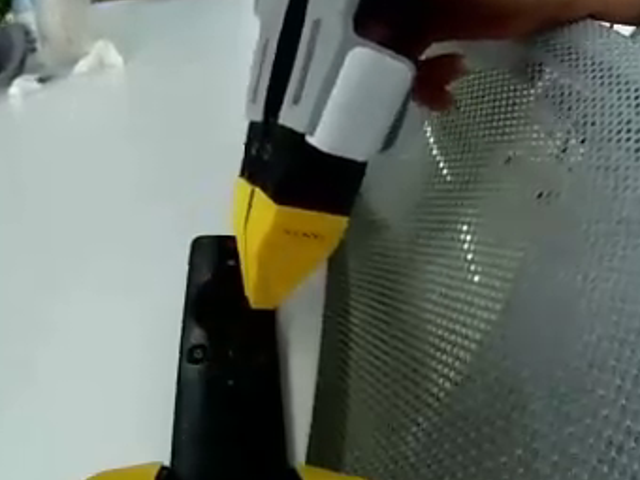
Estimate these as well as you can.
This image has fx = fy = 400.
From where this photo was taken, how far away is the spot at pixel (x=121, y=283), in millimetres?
Close to 169 mm.
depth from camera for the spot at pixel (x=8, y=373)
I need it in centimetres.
About 12.0 cm from the camera.
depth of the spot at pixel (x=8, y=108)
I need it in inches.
Approximately 12.9 in.
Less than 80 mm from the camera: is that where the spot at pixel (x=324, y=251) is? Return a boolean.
false
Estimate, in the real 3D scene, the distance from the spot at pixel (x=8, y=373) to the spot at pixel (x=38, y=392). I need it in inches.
Looks like 0.8 in.
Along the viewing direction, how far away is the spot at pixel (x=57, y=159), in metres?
Estimated at 0.247 m.
